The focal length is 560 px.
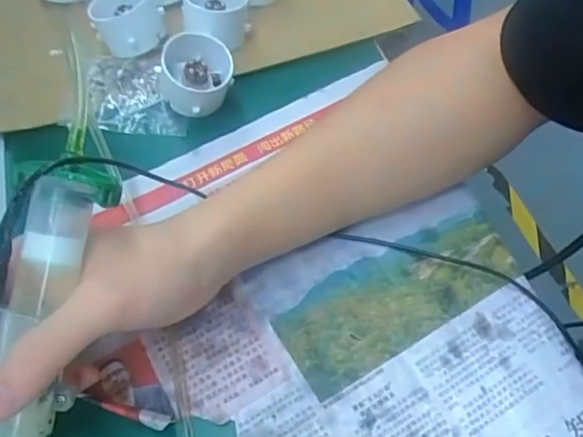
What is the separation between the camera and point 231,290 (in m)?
0.344

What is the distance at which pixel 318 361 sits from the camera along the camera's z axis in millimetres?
315

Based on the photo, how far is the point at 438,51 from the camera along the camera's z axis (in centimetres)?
35.7

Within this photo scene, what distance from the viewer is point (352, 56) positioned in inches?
17.57

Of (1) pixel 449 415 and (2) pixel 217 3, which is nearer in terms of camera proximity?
(1) pixel 449 415

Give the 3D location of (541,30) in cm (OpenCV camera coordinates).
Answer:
(13.8, -10.4, 30.8)

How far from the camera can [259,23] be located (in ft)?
1.541

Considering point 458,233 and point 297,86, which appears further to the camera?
point 297,86

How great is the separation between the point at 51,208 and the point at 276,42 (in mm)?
298

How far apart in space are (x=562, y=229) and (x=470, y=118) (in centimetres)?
89.0

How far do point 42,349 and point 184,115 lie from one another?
0.758 ft

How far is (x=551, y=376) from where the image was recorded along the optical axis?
302 mm

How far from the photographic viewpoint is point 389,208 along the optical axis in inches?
13.84

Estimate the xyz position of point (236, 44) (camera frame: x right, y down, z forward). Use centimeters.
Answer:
(-4.5, -14.3, 46.2)

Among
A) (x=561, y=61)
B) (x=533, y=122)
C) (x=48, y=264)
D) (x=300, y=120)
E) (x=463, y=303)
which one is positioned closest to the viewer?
(x=48, y=264)

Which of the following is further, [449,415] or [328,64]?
[328,64]

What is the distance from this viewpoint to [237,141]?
41.6 cm

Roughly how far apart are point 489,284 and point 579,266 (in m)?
0.862

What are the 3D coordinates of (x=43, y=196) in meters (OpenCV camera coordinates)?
(-0.108, -0.010, 0.245)

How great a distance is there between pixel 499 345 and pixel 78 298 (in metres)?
0.223

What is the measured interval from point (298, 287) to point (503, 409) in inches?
5.17

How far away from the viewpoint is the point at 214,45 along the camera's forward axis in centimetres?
41.3

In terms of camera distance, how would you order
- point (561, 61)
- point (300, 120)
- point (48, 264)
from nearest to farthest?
point (48, 264)
point (561, 61)
point (300, 120)
